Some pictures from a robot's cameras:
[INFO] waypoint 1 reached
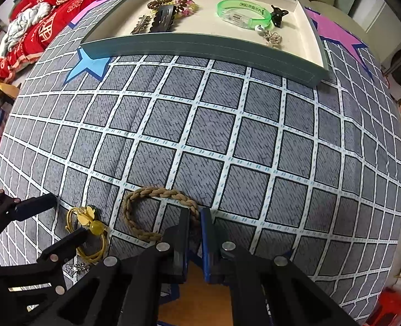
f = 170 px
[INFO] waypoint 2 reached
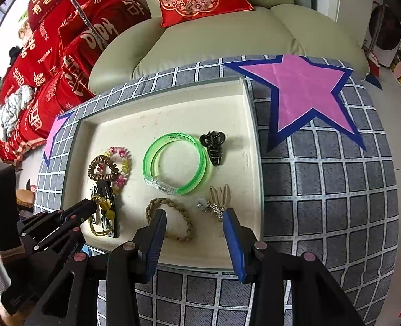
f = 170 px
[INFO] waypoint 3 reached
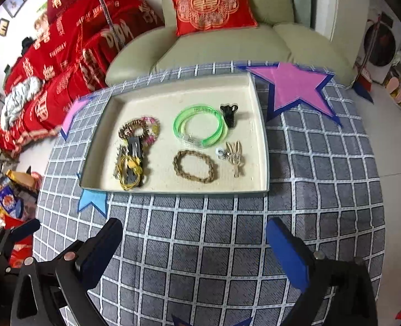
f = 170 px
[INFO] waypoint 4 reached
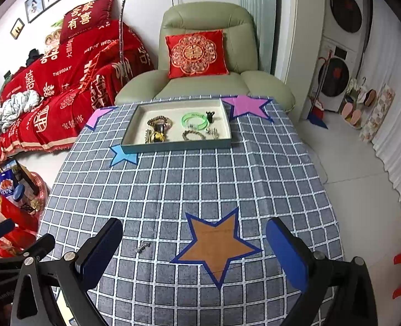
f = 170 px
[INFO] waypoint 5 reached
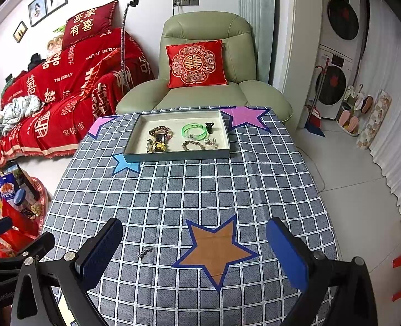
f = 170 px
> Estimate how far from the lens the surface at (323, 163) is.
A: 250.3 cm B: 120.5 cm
B
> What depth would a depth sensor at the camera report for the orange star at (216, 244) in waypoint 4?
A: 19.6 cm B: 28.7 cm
B
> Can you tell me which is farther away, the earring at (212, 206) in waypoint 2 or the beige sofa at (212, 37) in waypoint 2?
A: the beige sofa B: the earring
A
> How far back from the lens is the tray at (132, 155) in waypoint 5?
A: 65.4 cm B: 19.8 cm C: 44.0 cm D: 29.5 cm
C
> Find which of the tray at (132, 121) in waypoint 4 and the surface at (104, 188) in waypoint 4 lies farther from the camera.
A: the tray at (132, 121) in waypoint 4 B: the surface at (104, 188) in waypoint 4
A
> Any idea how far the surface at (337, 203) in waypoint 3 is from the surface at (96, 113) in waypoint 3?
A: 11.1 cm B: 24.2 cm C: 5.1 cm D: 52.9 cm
D
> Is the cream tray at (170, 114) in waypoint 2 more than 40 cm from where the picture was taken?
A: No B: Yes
A
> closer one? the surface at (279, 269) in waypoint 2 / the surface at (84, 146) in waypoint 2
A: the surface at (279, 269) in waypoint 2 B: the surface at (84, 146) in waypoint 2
A
